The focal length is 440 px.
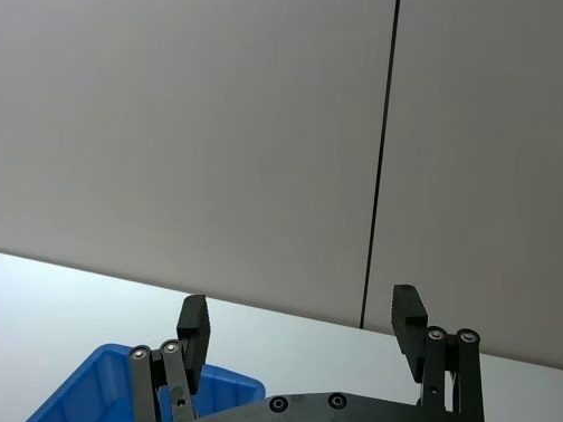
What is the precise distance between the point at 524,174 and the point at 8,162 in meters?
0.691

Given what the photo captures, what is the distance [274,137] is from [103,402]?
335 mm

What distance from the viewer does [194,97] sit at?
1.725 ft

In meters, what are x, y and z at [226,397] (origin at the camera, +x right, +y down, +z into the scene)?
(-0.052, 0.176, 0.420)

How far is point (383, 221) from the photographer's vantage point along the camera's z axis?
1.709ft

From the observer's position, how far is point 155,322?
0.587 meters

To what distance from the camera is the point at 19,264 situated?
2.264ft

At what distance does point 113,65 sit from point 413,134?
1.216 feet

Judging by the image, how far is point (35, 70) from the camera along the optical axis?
574 millimetres

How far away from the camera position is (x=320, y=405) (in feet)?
0.372

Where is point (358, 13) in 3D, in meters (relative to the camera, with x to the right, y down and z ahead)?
(0.077, -0.200, 0.435)

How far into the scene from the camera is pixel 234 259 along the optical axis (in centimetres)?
61.0

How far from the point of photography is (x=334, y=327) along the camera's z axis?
1.916ft

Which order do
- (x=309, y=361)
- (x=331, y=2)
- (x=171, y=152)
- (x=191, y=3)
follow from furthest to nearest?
(x=171, y=152) → (x=309, y=361) → (x=191, y=3) → (x=331, y=2)

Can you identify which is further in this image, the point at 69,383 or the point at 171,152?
the point at 171,152

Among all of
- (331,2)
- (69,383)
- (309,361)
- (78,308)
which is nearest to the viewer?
(69,383)

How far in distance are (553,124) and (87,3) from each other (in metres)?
0.531

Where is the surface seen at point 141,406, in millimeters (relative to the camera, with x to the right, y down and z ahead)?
(-42, 59, 134)

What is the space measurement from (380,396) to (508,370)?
16.4 cm

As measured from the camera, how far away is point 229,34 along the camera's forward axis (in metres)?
0.481

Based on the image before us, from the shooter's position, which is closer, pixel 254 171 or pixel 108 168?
pixel 254 171

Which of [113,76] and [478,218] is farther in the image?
[113,76]

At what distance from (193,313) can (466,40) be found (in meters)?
0.386
